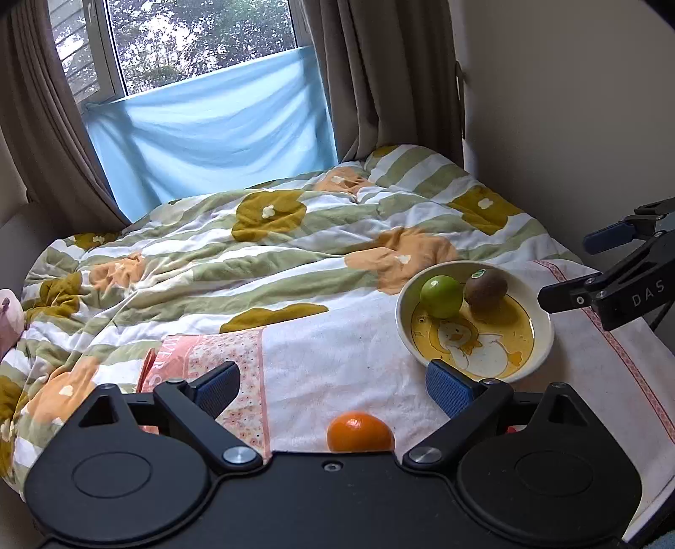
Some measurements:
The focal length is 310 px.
As seen in the photo, which lies farther from the camera: the spot at pixel (357, 88) or the spot at pixel (241, 528)? Reply in plain English.
=> It would be the spot at pixel (357, 88).
So how far is the spot at pixel (357, 88) from the spot at pixel (241, 528)? Round it. Reply in plain English.
=> About 129 centimetres apart.
Can you tell how far the spot at pixel (513, 193) is from the camera? Round it. Reply in plain English.
=> Maybe 109 centimetres.
Need to know the nearer one: the spot at pixel (422, 292) or the spot at pixel (199, 116). Reply in plain English.
=> Looks like the spot at pixel (422, 292).
